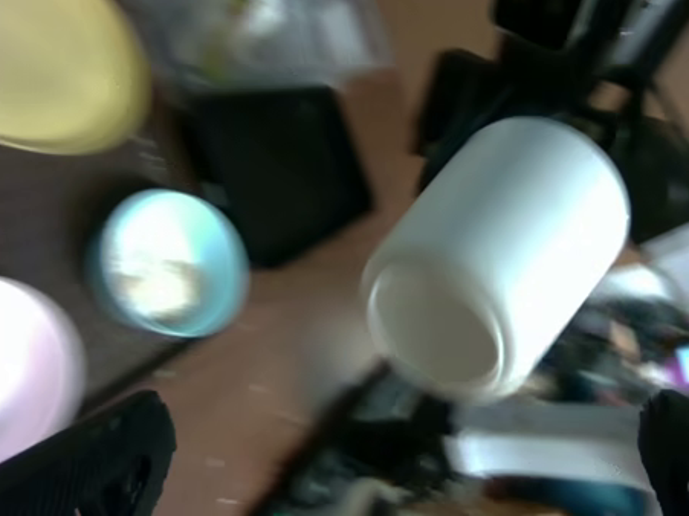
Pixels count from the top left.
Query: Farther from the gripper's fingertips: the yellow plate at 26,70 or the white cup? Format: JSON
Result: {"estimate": "yellow plate"}
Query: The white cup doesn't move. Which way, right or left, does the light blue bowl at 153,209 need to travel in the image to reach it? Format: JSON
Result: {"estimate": "right"}
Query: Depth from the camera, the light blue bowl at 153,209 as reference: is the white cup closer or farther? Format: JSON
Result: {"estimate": "closer"}
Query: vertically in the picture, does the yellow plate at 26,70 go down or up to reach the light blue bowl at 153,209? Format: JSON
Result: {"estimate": "down"}
